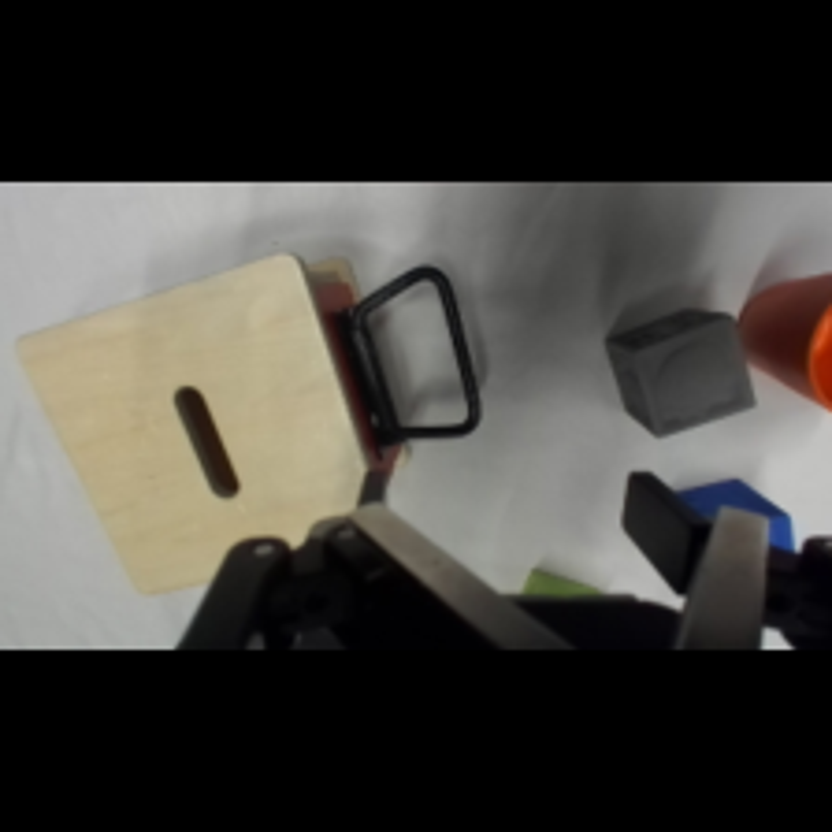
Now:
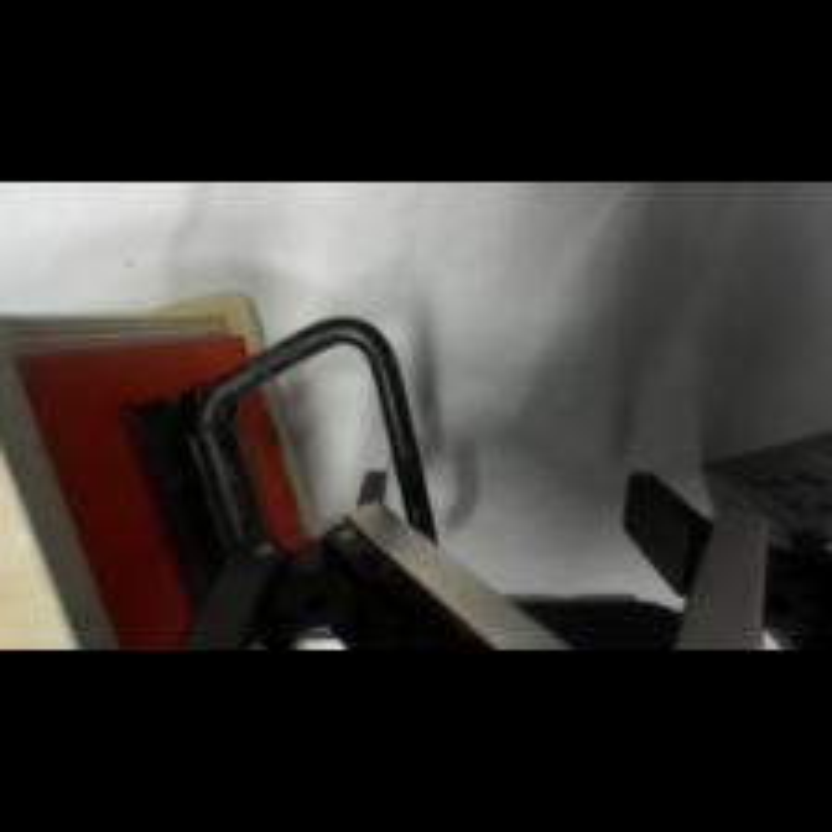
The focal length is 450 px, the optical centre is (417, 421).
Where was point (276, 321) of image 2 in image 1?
[364, 274]
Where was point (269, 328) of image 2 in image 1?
[360, 279]
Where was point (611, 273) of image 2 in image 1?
[552, 236]
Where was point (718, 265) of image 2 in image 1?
[607, 229]
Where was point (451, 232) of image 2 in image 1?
[465, 216]
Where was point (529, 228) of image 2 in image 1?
[508, 213]
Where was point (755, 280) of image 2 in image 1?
[626, 236]
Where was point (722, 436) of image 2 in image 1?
[614, 322]
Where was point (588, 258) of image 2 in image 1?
[540, 228]
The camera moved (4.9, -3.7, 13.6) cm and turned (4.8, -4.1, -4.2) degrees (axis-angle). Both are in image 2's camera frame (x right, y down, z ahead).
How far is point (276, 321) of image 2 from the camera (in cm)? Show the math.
Match in image 1: (364, 274)
Lens distortion: small
Corrected for the turn = (364, 274) rotated by (-4.8, 4.1, 4.2) degrees = (406, 313)
Parallax in x = 406 - 276 = 130 px
Pixels from centre = 406 - 417 = -11 px
Depth = (focal length * move right - pixels from centre * move ahead) / parallax = (450 * 4.9 - (-11) * 13.6) / 130 = (2205 - (-149.6)) / 130 = 2354.6 / 130 = 18.1 cm
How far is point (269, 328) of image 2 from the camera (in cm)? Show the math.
Match in image 1: (360, 279)
Lens distortion: small
Corrected for the turn = (360, 279) rotated by (-4.8, 4.1, 4.2) degrees = (402, 318)
Parallax in x = 402 - 269 = 133 px
Pixels from centre = 402 - 417 = -15 px
Depth = (focal length * move right - pixels from centre * move ahead) / parallax = (450 * 4.9 - (-15) * 13.6) / 133 = (2205 - (-204)) / 133 = 2409 / 133 = 18.1 cm
